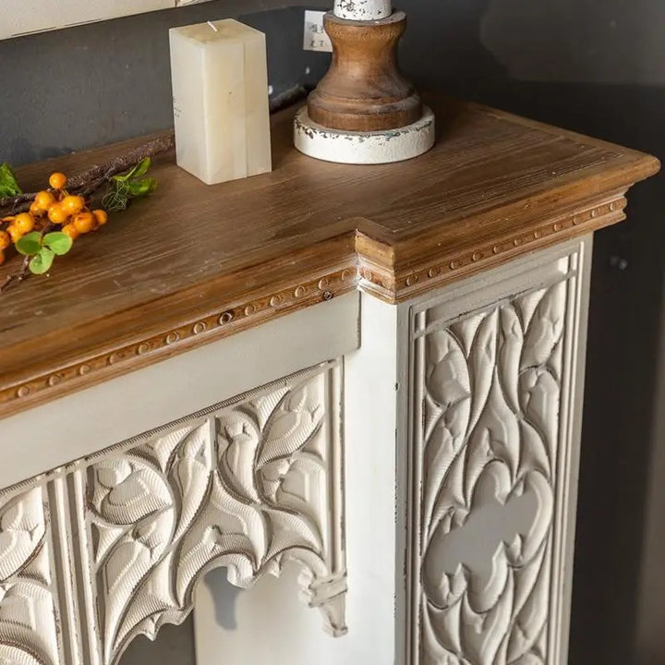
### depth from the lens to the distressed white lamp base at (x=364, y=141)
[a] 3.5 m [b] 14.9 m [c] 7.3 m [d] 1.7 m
d

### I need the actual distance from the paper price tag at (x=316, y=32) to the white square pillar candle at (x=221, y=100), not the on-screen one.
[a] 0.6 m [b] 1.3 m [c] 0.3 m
c

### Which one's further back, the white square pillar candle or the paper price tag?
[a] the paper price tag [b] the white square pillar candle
a

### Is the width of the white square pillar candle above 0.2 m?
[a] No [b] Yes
a

